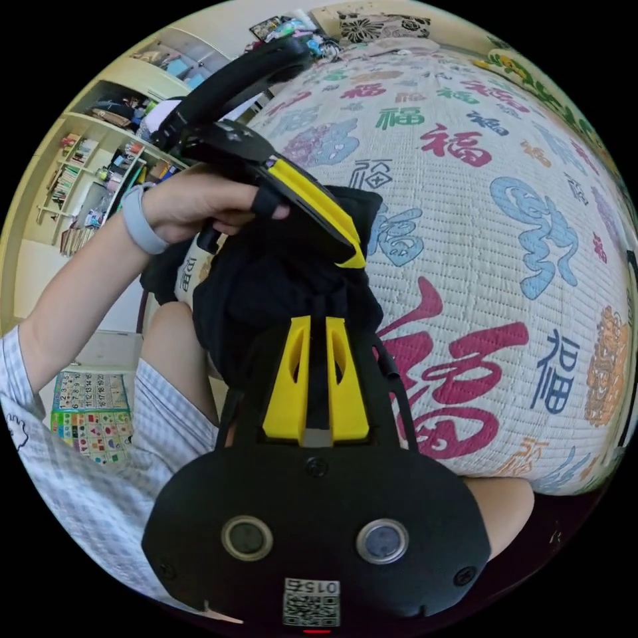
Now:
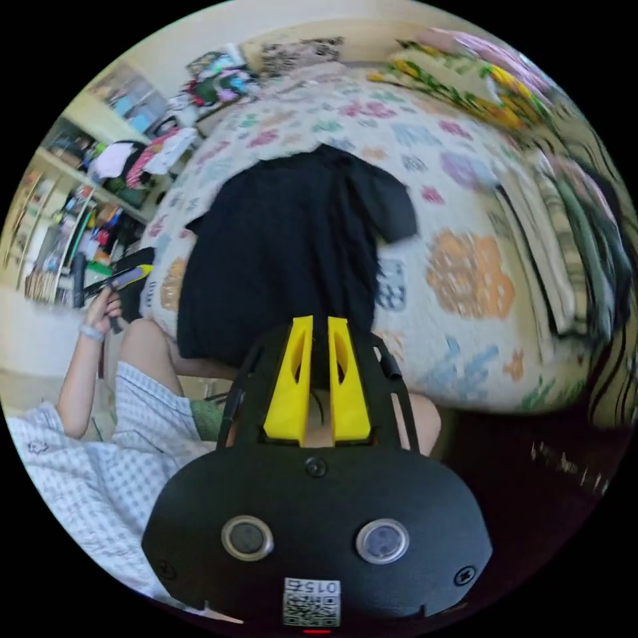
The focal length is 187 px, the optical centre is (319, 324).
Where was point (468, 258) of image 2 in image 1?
out of view
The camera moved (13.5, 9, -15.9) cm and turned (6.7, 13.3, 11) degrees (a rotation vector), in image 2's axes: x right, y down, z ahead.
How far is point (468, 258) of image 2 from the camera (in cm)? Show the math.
Match in image 1: out of view, so can't triangulate
Depth by eye ≈ 27.2 cm
